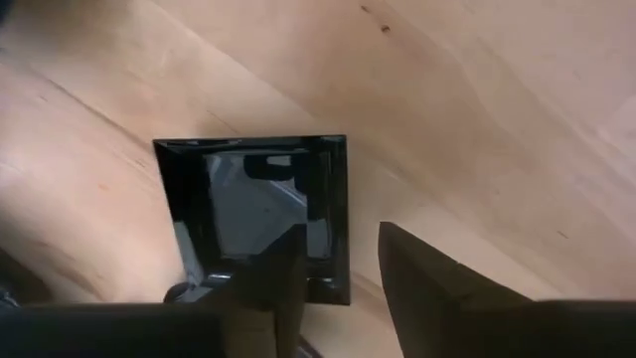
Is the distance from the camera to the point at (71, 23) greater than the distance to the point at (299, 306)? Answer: Yes
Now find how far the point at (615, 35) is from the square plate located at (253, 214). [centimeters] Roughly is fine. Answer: 12
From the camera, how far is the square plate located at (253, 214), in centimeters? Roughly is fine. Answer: 12
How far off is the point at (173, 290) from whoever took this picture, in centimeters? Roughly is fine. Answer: 15
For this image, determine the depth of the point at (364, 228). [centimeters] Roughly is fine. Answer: 12
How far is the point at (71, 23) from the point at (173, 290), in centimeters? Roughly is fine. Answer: 11
